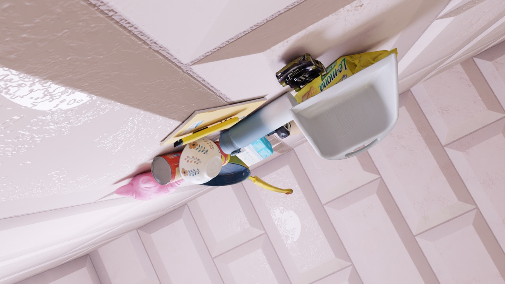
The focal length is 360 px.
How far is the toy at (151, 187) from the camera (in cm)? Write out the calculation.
Opposite edges: (124, 196), (182, 180)
Physical span ≈ 16.0 cm
Span in pixels = √((182 - 124)² + (196 - 180)²) = 60 px
Depth = focal length × physical span / span in pixels = 360 × 16.0 / 60 = 96.0 cm
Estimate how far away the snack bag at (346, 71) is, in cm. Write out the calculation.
Opposite edges: (295, 98), (396, 48)
Physical span ≈ 26.8 cm
Span in pixels = √((396 - 295)² + (98 - 48)²) = 113 px
Depth = focal length × physical span / span in pixels = 360 × 26.8 / 113 = 85.4 cm
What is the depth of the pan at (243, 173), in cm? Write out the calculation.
Opposite edges: (205, 183), (293, 192)
Physical span ≈ 28.0 cm
Span in pixels = √((293 - 205)² + (192 - 183)²) = 88 px
Depth = focal length × physical span / span in pixels = 360 × 28.0 / 88 = 114.5 cm
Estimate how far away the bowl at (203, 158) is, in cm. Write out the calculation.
Opposite edges: (200, 138), (200, 184)
Physical span ≈ 10.7 cm
Span in pixels = 184 - 138 = 46 px
Depth = focal length × physical span / span in pixels = 360 × 10.7 / 46 = 83.7 cm
